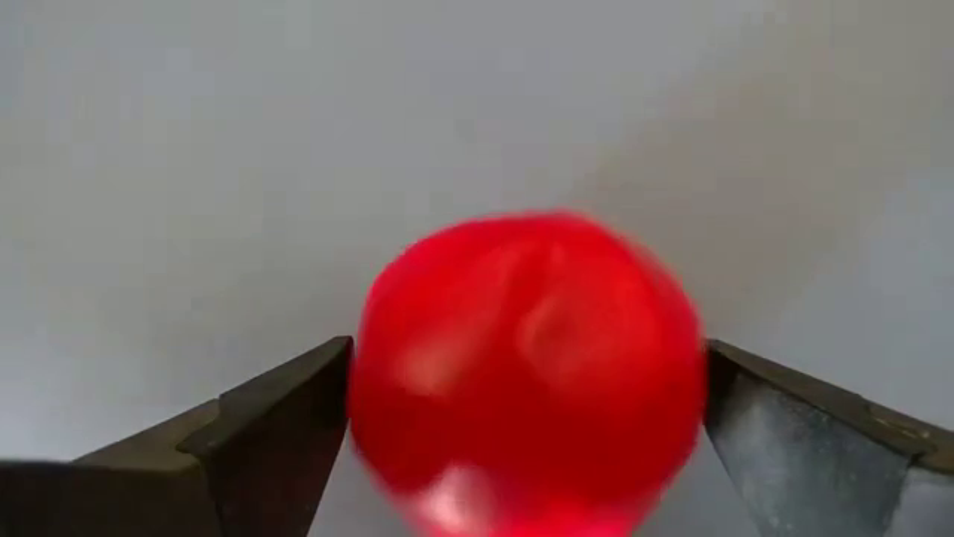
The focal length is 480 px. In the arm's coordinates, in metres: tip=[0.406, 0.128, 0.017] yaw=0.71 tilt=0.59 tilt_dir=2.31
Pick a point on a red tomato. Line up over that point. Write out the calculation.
Red tomato: at (529, 375)
Going straight down, the gripper lands at: (525, 357)
Error right in the picture ≈ -0.002 m
Error up in the picture ≈ -0.005 m
Picture right, in the arm's axes = (cos(yaw), sin(yaw)) = (cos(0.71), sin(0.71)) = (0.758, 0.652)
Picture up, in the arm's axes = (-sin(yaw), cos(yaw)) = (-0.652, 0.758)
Move = error right × picture right + error up × picture up = -0.002 × (0.758, 0.652) + (-0.005) × (-0.652, 0.758) = (0.002, -0.005) m
New position = tip + move = (0.406, 0.128) + (0.002, -0.005) = (0.408, 0.123) m
Distance to move = √(0.002² + (-0.005)²) = 0.005 m
Lined up already (within 0.02 m)? 0.005 < 0.02, so yes
